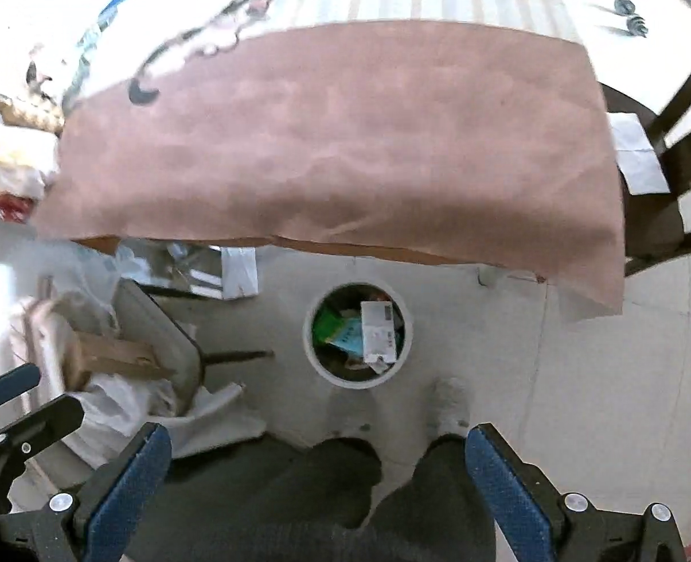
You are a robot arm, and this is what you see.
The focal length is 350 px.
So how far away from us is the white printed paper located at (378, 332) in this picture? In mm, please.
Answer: 777 mm
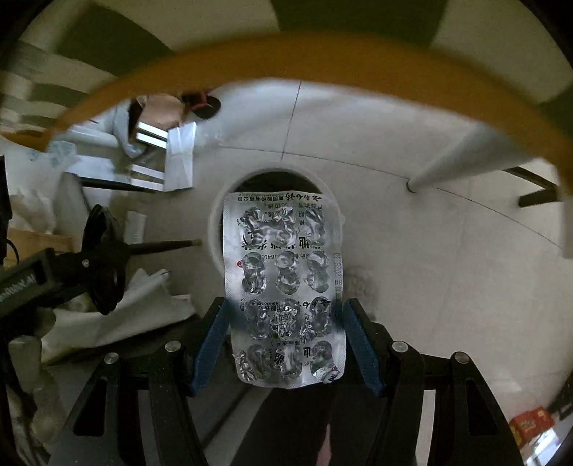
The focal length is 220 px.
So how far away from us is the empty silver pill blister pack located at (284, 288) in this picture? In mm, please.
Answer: 98 mm
